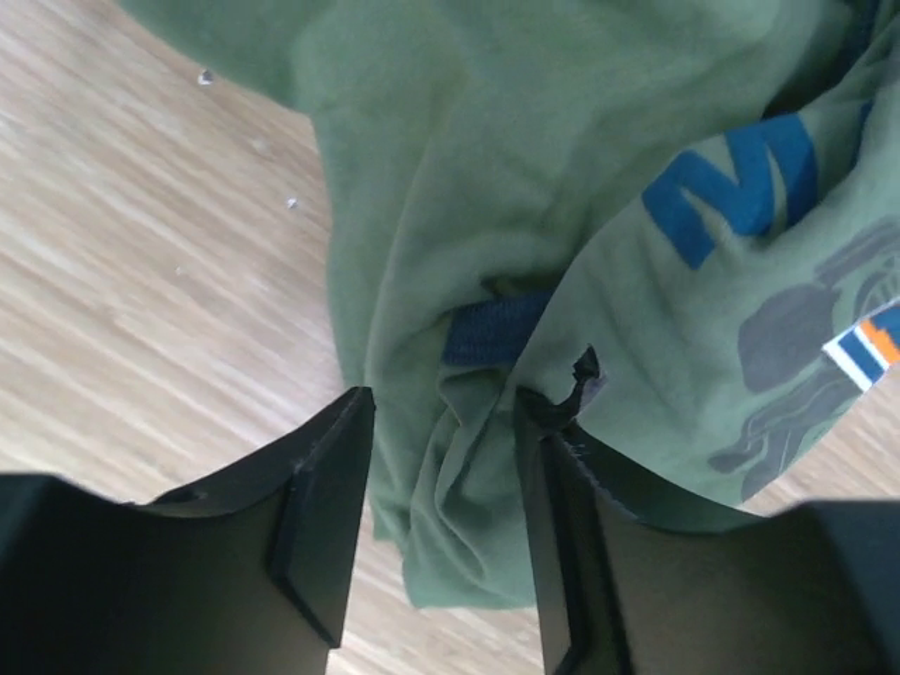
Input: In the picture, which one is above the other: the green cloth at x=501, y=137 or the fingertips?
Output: the green cloth at x=501, y=137
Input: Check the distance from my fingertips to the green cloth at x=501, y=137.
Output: 7.0cm
